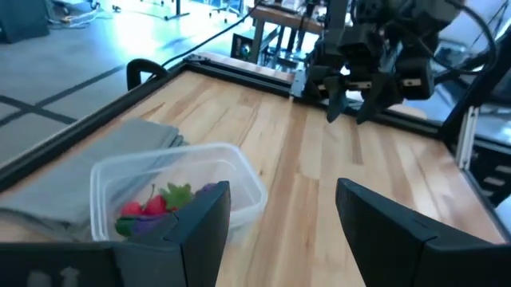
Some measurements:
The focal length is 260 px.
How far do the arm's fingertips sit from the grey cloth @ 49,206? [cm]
32.1 cm
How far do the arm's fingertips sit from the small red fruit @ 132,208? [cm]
27.3 cm
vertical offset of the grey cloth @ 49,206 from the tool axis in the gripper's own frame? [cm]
down 11.3 cm
